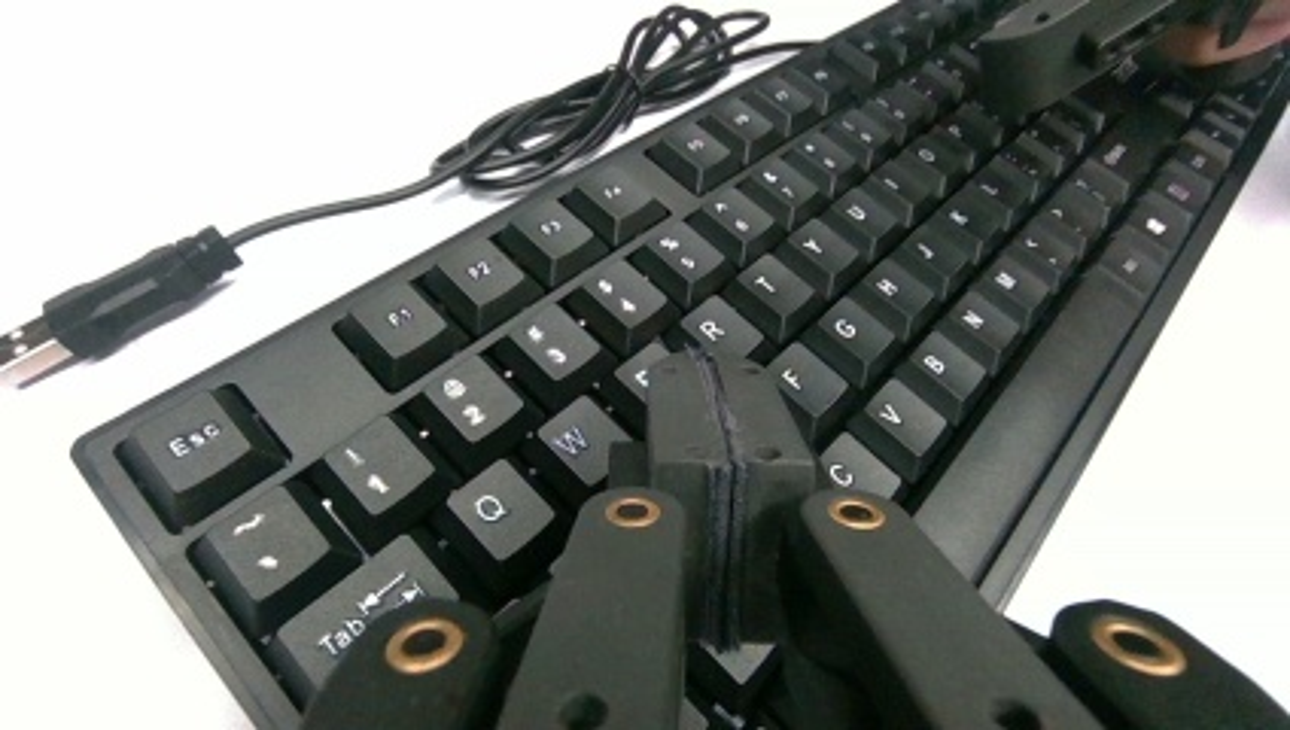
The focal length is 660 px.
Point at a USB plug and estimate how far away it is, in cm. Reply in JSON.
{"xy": [104, 311], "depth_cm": 12.8}
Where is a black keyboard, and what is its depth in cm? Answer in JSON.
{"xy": [920, 250], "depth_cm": 16.1}
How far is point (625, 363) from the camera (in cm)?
12.7
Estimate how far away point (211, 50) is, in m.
0.190
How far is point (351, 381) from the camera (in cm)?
11.8
